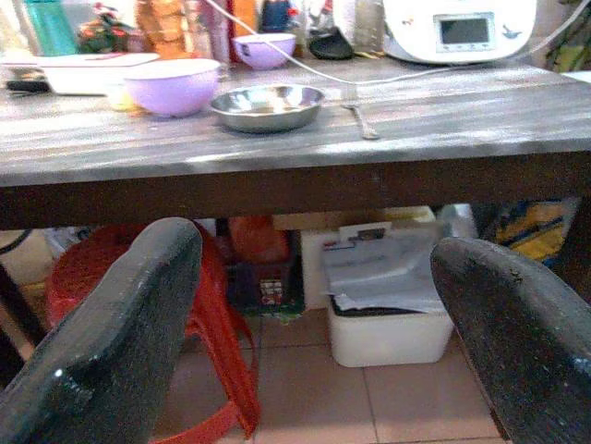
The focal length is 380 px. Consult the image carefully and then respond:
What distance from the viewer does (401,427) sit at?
2.811 feet

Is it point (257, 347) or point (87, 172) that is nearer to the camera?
point (87, 172)

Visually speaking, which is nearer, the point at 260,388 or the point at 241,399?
the point at 241,399

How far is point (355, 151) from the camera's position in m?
0.404

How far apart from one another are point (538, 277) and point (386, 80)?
2.180 feet

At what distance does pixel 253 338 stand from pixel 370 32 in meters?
0.880

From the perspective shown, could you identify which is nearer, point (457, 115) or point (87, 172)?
point (87, 172)

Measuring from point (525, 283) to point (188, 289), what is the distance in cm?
7.4

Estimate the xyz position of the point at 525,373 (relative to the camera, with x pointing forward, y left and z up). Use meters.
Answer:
(0.068, -0.042, -0.028)

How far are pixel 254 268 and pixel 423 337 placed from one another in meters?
0.487

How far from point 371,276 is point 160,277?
0.859 metres

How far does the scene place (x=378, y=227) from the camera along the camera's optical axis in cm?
98.0

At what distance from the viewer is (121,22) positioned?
844mm

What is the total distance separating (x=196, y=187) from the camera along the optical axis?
42.4cm

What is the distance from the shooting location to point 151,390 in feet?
0.237

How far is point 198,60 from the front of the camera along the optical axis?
591 mm

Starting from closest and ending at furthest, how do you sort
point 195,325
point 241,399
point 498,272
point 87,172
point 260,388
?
1. point 498,272
2. point 87,172
3. point 195,325
4. point 241,399
5. point 260,388

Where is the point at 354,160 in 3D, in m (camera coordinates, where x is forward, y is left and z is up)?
(0.408, -0.060, 0.067)

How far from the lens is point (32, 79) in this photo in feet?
2.396

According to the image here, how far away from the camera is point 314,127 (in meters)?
0.474

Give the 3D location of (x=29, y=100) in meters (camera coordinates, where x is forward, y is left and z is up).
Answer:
(0.706, 0.511, 0.230)

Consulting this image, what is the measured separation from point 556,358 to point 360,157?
358 millimetres

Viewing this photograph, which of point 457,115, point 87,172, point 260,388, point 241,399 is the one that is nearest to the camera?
point 87,172
